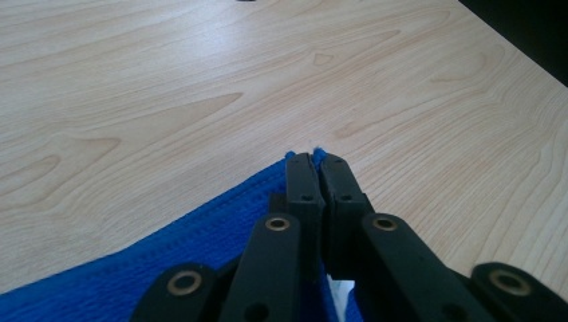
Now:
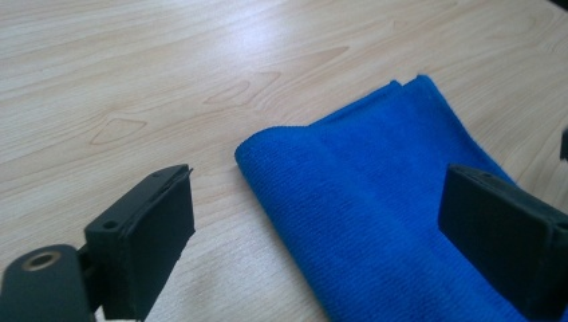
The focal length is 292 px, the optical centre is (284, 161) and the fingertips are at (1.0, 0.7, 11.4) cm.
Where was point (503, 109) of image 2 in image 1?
[441, 187]
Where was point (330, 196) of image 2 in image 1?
out of view
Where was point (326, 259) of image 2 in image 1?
out of view
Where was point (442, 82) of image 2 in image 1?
[367, 148]
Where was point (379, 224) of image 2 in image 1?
out of view
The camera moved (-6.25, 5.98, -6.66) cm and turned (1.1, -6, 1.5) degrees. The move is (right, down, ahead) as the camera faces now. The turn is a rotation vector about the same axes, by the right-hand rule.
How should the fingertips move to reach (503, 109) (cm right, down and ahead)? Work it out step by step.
Match in image 1: (441, 187)
Lens distortion: small
Corrected for the turn = (441, 187) rotated by (-1.1, 6, -1.5) degrees = (484, 190)
Shift in y = 190 - 109 = 81 px
Pixels from centre = 190 - 161 = 29 px
Depth = (focal length · move down - pixels from centre · move ahead) / shift = (292 · 5.98 - 29 · (-6.66)) / 81 = (1746.16 - (-193.14)) / 81 = 1939.3 / 81 = 23.9 cm
Right of the camera ≈ 18.1 cm
Down from the camera ≈ -4.3 cm
Offset = (right, down, depth) - fingertips = (18.1, -4.3, 23.9) - (1.0, 0.7, 11.4) = (17.1, -5.0, 12.5) cm
Between the fingers? no
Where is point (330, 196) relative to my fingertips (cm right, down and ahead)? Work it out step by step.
Match in image 1: out of view, so can't triangulate
Depth ≈ 14.2 cm
Right of the camera = (x - centre x) · depth / focal length = (330 - 284) · 14.2 / 292 = 2.2 cm
Down from the camera = (y - centre y) · depth / focal length = (196 - 161) · 14.2 / 292 = 1.7 cm
Offset = (right, down, depth) - fingertips = (2.2, 1.7, 14.2) - (1.0, 0.7, 11.4) = (1.2, 1.0, 2.8) cm
Between the fingers? no
